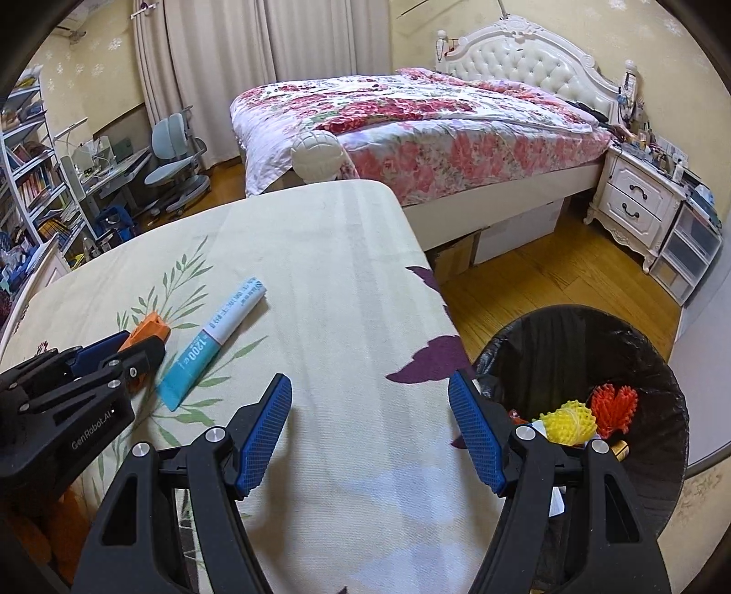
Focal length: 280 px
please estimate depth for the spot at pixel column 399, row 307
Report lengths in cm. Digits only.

16.4

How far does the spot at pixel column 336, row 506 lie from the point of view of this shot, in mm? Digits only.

95

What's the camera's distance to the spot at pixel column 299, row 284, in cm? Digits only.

17.8

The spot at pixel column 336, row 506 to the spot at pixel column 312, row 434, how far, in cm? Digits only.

3.5

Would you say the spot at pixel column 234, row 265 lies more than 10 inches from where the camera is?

No.

